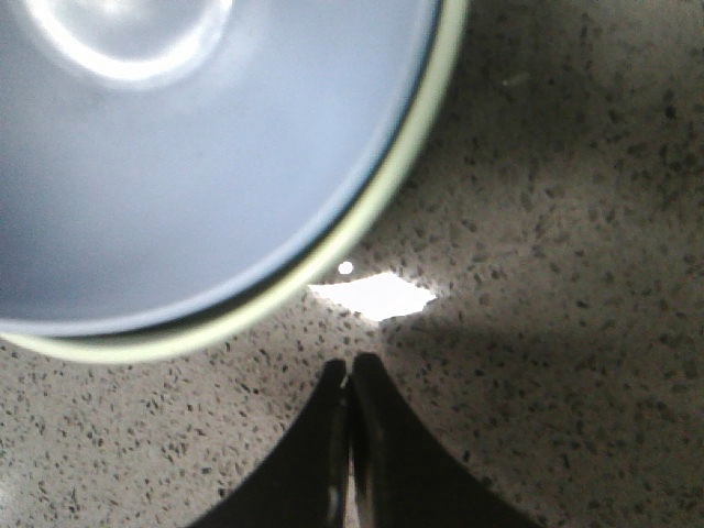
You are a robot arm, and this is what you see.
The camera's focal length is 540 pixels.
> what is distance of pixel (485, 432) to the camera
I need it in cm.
13.6 cm
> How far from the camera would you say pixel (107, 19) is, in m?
0.149 m
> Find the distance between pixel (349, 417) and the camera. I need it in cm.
9.2 cm
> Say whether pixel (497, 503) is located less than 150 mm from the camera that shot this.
Yes
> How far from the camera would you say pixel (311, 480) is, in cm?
7.0 cm
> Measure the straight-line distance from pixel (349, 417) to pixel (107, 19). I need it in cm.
12.6 cm
